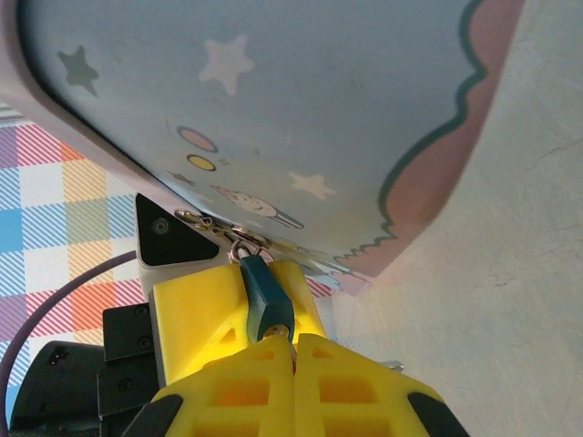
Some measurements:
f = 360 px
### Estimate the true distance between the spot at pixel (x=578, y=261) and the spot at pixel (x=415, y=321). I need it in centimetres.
Around 16 cm, point to point.

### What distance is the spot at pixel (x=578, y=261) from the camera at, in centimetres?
Approximately 12 cm.

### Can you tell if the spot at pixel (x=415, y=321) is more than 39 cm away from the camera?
no

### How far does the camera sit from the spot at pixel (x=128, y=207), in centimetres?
I'd say 75 cm.

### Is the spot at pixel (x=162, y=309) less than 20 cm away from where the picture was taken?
yes

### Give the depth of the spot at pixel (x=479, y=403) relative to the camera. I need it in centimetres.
Roughly 20 cm.

